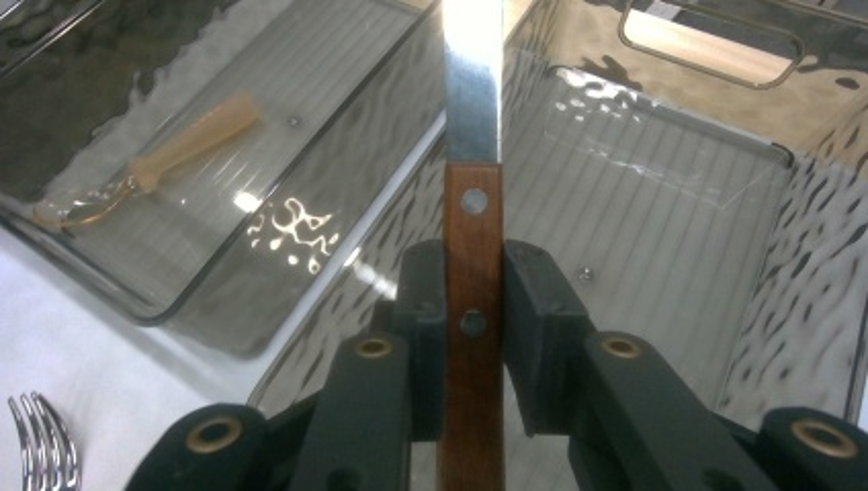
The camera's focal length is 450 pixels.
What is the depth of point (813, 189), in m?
0.210
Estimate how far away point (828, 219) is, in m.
0.185
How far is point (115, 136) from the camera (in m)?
0.257
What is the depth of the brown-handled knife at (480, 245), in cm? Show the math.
Real size ~ 1.1 cm
Edges: (447, 245), (502, 245)
Size in pixels = 502 - 447 = 55 px
Depth = focal length * real size / size in pixels = 450 * 1.1 / 55 = 9.0 cm
